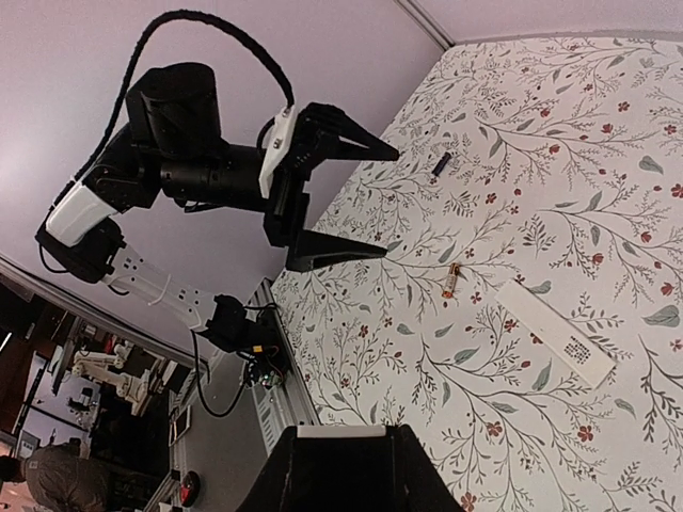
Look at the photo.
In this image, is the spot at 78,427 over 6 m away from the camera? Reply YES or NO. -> NO
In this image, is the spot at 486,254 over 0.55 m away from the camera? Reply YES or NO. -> NO
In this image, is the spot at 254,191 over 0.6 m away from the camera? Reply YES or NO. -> NO
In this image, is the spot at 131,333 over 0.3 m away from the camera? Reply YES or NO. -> YES
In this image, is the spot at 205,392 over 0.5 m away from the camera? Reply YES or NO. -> YES
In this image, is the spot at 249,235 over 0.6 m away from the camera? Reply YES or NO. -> YES
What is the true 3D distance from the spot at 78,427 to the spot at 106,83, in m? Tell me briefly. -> Roughly 3.865 m in a straight line.
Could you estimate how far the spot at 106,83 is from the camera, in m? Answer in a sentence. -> Its depth is about 0.574 m.
